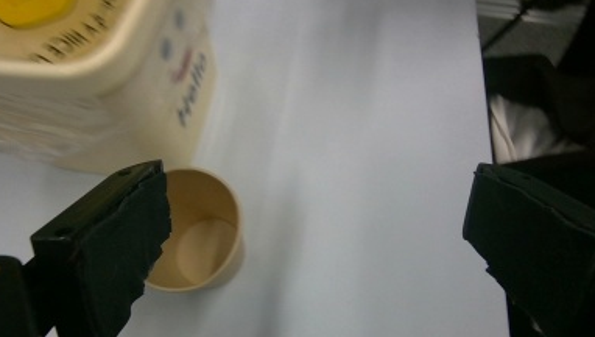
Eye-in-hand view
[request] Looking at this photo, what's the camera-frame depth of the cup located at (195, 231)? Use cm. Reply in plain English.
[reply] The depth of the cup located at (195, 231) is 26.9 centimetres.
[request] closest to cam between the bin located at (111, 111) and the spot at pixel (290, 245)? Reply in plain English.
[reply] From the camera's viewpoint, the closer of the bin located at (111, 111) and the spot at pixel (290, 245) is the bin located at (111, 111).
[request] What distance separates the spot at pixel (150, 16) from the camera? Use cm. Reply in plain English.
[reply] The spot at pixel (150, 16) has a depth from the camera of 18.0 centimetres.
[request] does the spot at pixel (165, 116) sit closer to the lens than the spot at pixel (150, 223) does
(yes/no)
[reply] No.
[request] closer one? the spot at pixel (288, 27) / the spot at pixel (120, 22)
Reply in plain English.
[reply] In this photo, of the spot at pixel (288, 27) and the spot at pixel (120, 22), the one closer to the camera is the spot at pixel (120, 22).
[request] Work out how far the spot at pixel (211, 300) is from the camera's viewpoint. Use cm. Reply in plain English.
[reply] The spot at pixel (211, 300) lies at roughly 25.0 centimetres from the camera.
